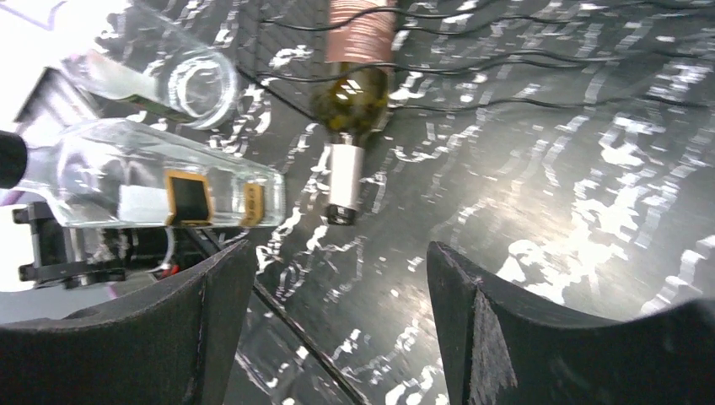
> In a horizontally flipped copy of this photo, is the labelled bottle near <122, 176> to the left or right of the wine bottle near <348, 100>?
right
> Reading the photo row by row from the bottom, which of the wine bottle near <348, 100> or the labelled bottle near <122, 176> would you reach first?
the labelled bottle
> Rejecting the object shown lower in the frame, which of the labelled bottle near <122, 176> or the wine bottle near <348, 100> would be chosen?
the wine bottle
> In a mirror-image copy of the picture, is the wine bottle near <348, 100> farther left than the labelled bottle near <122, 176>?
yes
